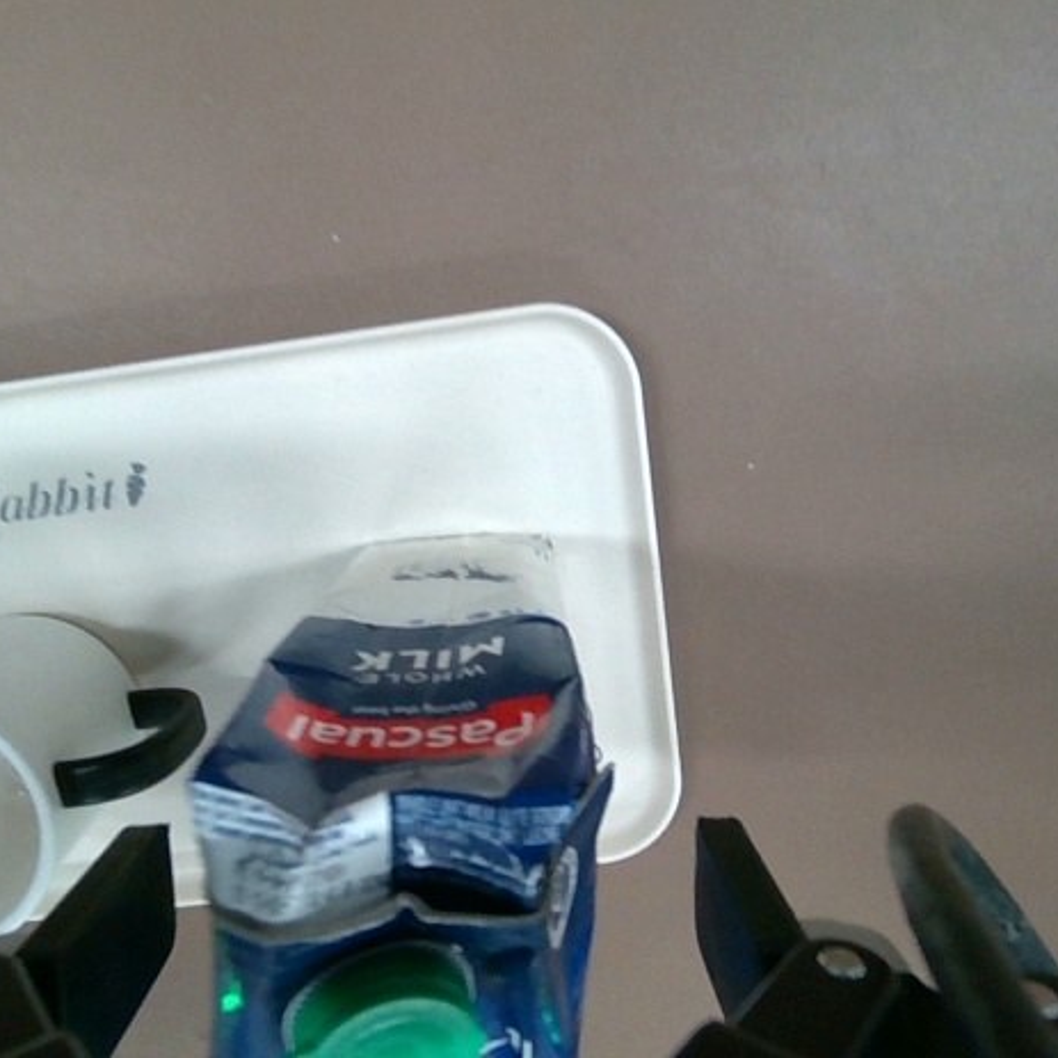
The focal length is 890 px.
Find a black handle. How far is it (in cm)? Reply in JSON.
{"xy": [170, 714], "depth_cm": 33.1}
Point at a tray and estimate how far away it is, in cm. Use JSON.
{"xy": [174, 503], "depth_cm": 33.9}
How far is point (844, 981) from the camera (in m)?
0.100
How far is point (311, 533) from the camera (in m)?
0.338
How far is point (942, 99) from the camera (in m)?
0.304
